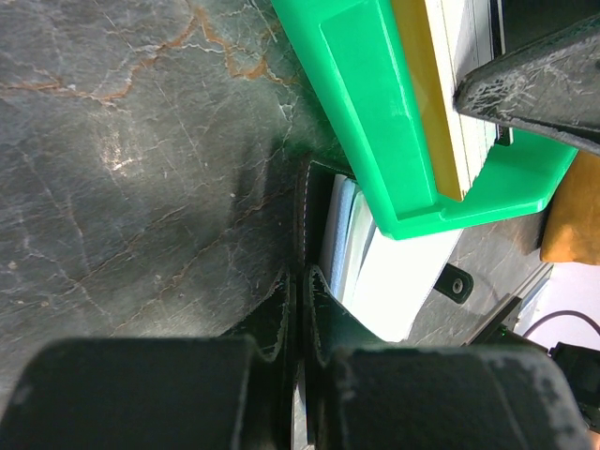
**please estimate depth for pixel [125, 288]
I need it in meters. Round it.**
Around 0.12 meters.

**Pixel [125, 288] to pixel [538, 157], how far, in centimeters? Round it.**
approx 17 centimeters

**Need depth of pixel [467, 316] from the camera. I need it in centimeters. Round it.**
41 centimeters.

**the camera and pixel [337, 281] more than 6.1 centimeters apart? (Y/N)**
Y

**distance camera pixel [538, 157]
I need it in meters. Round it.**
0.15 meters.

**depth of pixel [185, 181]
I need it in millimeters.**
123 millimeters or so.

